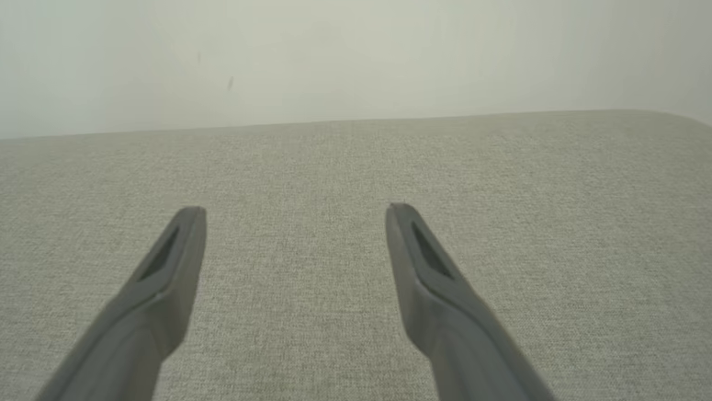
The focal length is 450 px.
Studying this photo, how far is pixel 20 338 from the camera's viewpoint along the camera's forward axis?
0.207 meters

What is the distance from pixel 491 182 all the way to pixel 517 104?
12.55 inches

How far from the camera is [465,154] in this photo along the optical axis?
1.187ft

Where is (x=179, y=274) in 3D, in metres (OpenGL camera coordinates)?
(-0.036, -0.015, -0.088)

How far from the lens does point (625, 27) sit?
557mm

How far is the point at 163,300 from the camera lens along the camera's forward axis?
8.1 cm

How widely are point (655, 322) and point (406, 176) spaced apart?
17.1 cm

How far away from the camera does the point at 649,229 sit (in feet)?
0.914

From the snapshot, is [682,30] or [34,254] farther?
[682,30]

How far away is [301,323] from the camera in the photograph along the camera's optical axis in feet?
0.715

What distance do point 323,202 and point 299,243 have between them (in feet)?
0.149

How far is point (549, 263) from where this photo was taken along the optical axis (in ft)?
0.828

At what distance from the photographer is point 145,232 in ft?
0.905

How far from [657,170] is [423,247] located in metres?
0.318

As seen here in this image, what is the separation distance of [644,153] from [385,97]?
30.7cm

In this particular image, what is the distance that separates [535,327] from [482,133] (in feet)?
0.729

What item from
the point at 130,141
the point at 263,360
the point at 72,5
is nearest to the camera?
the point at 263,360

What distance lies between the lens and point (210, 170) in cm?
34.9

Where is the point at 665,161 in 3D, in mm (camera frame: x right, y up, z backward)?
(232, 29, -353)

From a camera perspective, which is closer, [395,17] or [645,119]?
[645,119]

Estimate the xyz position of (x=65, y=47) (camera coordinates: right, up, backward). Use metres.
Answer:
(-0.370, 0.197, -0.534)

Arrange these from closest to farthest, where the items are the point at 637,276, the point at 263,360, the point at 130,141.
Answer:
the point at 263,360 → the point at 637,276 → the point at 130,141

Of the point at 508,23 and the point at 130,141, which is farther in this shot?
the point at 508,23
